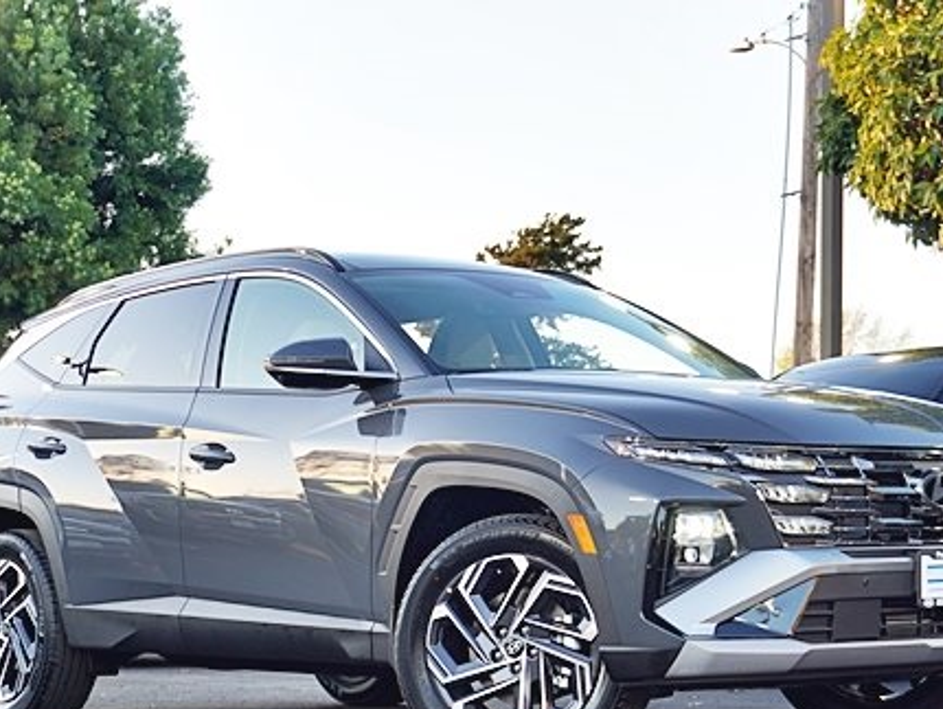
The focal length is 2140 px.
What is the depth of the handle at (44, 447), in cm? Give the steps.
Endpoints: (30, 453), (65, 443)
True size ≈ 13.2 cm
Apparent size = √((65 - 30)² + (453 - 443)²) = 36 px
Depth = focal length × true size / apparent size = 2140 × 13.2 / 36 = 784.7 cm
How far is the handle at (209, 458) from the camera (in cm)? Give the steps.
Endpoints: (189, 459), (234, 453)
True size ≈ 14.9 cm
Apparent size = √((234 - 189)² + (459 - 453)²) = 45 px
Depth = focal length × true size / apparent size = 2140 × 14.9 / 45 = 708.6 cm
